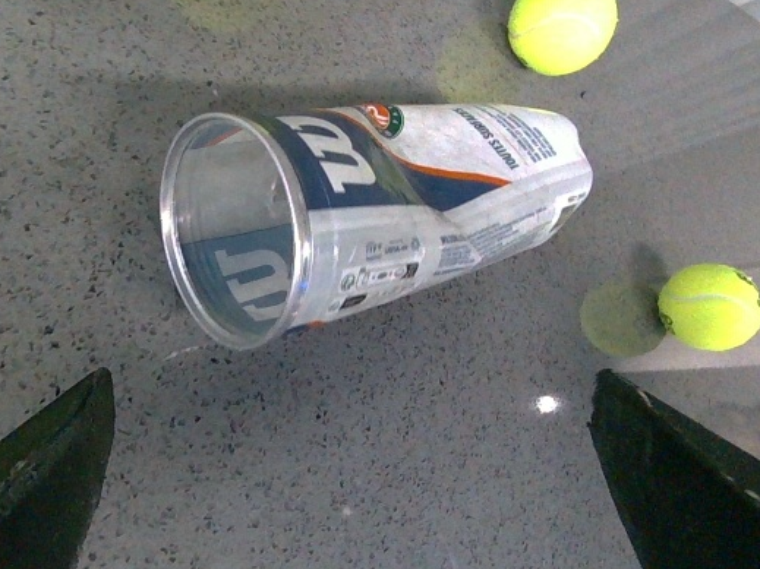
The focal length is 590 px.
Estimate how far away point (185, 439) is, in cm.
20.0
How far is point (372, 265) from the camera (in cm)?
18.0
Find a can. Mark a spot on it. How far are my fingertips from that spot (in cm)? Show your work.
Where the fingertips would meet: pixel (344, 396), depth ≈ 10.2 cm
Can: pixel (315, 217), depth ≈ 16.1 cm
Forward = object depth - fingertip depth = 16.1 - 10.2 = 5.9 cm
Right of the fingertips ≈ -0.3 cm
Down from the fingertips ≈ -3.7 cm
Distance = sqrt(forward^2 + right^2 + down^2) = sqrt(5.9^2 + (-0.3)^2 + (-3.7)^2) = 7.0 cm
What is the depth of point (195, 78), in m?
0.237
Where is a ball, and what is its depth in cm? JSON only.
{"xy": [563, 16], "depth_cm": 36.8}
